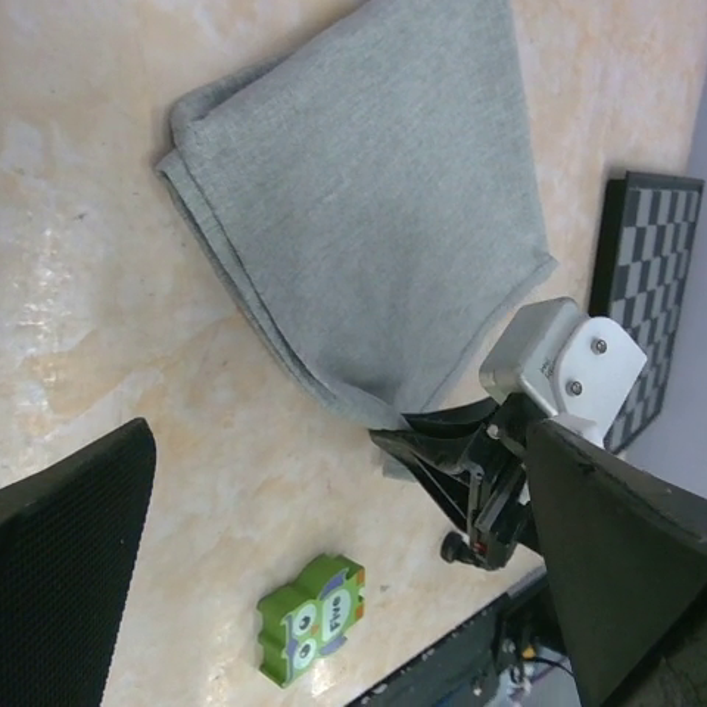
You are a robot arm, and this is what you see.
**How far are the pincers' tips from the grey cloth pouch in millimetres? Leave out the unit.**
201

